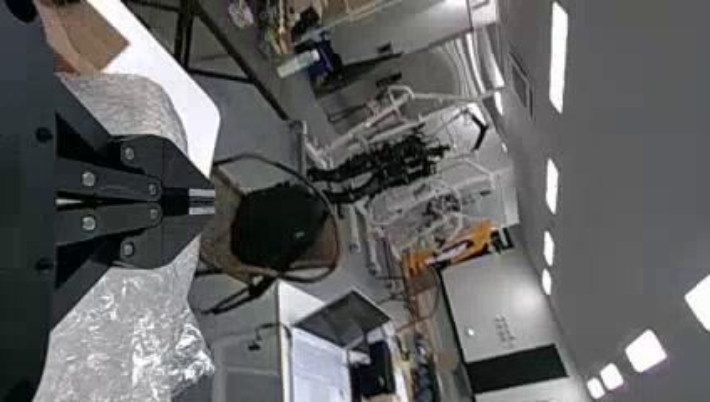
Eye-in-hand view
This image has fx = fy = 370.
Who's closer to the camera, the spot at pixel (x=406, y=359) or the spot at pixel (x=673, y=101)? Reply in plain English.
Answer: Going with the spot at pixel (x=673, y=101).
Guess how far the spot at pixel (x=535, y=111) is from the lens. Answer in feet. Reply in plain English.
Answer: The spot at pixel (x=535, y=111) sits about 16.5 ft away.
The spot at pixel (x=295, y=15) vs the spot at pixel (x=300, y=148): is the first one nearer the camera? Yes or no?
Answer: Yes
